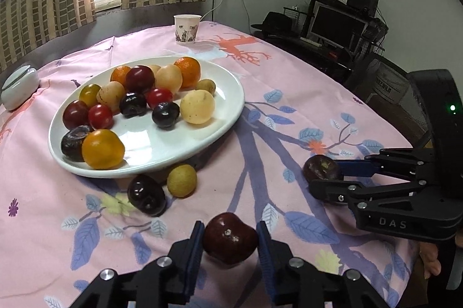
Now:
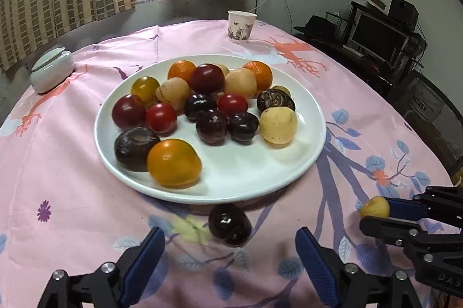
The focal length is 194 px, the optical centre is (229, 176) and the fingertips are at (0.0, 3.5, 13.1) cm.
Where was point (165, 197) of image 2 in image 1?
[93, 174]
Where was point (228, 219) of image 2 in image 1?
[141, 188]
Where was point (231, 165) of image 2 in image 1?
[153, 147]
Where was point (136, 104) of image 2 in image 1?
[80, 108]
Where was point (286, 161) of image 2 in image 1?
[203, 138]
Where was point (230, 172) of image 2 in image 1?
[150, 151]
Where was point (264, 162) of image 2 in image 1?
[183, 140]
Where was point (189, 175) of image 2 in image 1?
[113, 157]
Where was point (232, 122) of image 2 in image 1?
[155, 111]
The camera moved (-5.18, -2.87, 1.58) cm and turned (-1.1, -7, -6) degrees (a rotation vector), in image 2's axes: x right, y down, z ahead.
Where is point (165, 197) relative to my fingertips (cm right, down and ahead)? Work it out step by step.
Same point in image 1: (93, 174)
Lens distortion: too large to triangulate
Depth ≈ 12.3 cm
Right of the camera ≈ -4.2 cm
Down from the camera ≈ 1.4 cm
Offset = (right, down, depth) - fingertips = (-4.2, 1.4, 12.3) - (0.0, 3.5, 13.1) = (-4.2, -2.1, -0.8) cm
Between the fingers? no
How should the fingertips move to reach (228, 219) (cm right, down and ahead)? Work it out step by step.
Same point in image 1: (141, 188)
Lens distortion: too large to triangulate
Depth ≈ 12.6 cm
Right of the camera = (x - centre x) · depth / focal length = (228 - 229) · 12.6 / 194 = -0.1 cm
Down from the camera = (y - centre y) · depth / focal length = (219 - 176) · 12.6 / 194 = 2.8 cm
Offset = (right, down, depth) - fingertips = (-0.1, 2.8, 12.6) - (0.0, 3.5, 13.1) = (-0.1, -0.7, -0.5) cm
Between the fingers? yes
